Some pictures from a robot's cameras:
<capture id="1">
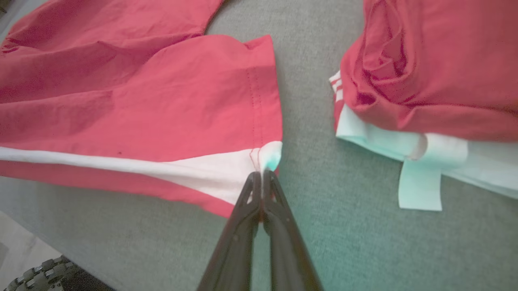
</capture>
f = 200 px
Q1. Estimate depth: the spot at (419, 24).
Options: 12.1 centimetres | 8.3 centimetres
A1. 12.1 centimetres

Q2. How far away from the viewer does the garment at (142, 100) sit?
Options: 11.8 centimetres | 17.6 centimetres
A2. 17.6 centimetres

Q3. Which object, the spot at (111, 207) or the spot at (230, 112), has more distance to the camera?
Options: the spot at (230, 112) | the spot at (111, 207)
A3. the spot at (111, 207)

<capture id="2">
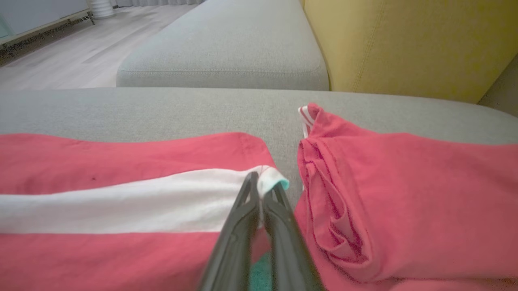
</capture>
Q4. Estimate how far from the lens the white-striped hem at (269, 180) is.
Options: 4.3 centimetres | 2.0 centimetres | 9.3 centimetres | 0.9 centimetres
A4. 9.3 centimetres

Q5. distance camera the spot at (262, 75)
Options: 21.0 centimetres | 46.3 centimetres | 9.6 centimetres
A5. 46.3 centimetres

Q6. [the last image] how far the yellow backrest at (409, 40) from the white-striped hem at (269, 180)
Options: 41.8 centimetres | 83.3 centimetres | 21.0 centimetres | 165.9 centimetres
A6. 41.8 centimetres

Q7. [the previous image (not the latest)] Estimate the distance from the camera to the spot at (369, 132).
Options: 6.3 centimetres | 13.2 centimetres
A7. 13.2 centimetres

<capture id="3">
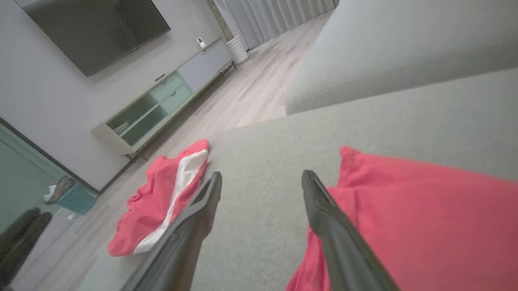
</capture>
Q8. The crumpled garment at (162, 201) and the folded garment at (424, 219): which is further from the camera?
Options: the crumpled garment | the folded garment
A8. the crumpled garment

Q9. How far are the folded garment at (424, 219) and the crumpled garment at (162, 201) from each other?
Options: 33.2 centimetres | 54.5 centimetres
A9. 33.2 centimetres

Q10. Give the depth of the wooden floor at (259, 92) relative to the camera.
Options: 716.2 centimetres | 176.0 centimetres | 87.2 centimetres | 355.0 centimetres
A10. 176.0 centimetres

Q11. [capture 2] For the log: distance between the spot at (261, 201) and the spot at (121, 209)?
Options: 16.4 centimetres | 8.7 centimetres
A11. 8.7 centimetres

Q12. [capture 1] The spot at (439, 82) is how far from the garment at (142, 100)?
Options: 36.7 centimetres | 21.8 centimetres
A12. 21.8 centimetres

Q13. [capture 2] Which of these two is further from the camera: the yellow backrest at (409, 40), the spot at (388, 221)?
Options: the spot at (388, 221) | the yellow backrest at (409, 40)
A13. the yellow backrest at (409, 40)

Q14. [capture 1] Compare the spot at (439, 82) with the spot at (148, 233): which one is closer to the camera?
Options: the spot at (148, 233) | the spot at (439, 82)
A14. the spot at (439, 82)

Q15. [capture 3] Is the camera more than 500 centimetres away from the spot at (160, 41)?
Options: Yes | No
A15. No

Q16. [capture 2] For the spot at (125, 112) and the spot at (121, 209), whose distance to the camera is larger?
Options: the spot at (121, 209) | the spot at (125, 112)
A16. the spot at (125, 112)

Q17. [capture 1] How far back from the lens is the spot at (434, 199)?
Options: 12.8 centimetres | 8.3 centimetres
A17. 12.8 centimetres

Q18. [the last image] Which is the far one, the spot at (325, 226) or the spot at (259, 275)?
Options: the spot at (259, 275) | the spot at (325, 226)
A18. the spot at (259, 275)

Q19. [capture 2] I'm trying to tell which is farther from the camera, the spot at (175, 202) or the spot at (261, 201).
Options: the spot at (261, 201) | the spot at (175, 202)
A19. the spot at (175, 202)

